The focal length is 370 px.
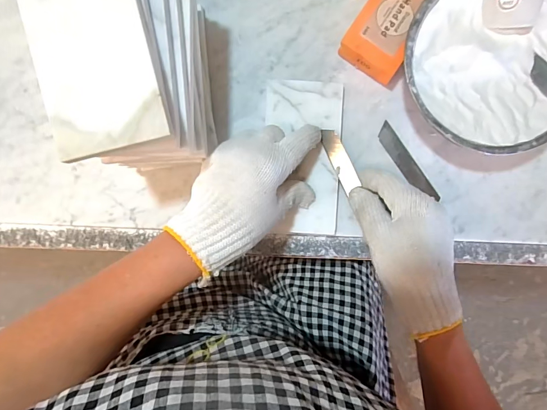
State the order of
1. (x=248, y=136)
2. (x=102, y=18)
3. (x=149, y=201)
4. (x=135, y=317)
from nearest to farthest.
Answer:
(x=102, y=18) < (x=135, y=317) < (x=248, y=136) < (x=149, y=201)

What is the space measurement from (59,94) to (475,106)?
33.1 cm

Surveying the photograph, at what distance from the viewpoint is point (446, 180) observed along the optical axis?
0.36m

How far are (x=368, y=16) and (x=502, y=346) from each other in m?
1.21

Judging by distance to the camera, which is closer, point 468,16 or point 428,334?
point 428,334

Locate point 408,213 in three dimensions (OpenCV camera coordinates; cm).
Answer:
(11.1, 0.7, 29.2)

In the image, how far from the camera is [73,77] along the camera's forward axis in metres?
0.25

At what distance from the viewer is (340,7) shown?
36.7 centimetres

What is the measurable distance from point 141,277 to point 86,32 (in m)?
0.17

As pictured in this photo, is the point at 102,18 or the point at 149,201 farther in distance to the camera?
the point at 149,201

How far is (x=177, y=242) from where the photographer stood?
285mm

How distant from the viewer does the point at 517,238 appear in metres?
0.36

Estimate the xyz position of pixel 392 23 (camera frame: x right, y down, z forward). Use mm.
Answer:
(112, -169, 335)

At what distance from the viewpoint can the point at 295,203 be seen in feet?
1.13

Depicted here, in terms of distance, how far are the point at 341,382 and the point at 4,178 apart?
0.38 m

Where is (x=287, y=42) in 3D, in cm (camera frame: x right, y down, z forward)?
(1.6, -16.4, 37.3)

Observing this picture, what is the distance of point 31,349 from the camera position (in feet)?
0.85

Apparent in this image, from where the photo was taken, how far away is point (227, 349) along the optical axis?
27.9 cm

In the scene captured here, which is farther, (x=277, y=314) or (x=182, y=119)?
(x=277, y=314)

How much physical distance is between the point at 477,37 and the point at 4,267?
144.9 centimetres

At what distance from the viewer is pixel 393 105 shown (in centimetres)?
36.5

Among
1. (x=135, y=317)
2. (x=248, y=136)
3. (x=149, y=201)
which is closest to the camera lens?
(x=135, y=317)

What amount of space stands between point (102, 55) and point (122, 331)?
0.19 metres
